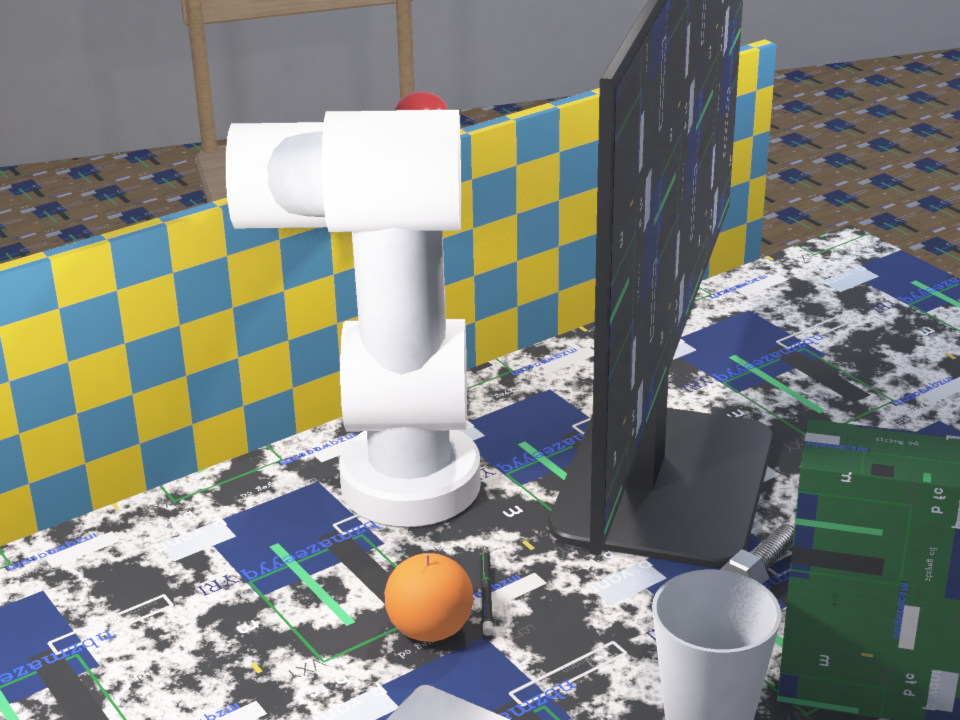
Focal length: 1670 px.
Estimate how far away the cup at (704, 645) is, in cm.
115.2
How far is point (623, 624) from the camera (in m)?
1.33
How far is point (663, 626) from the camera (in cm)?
116.6
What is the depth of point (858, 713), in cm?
123.5
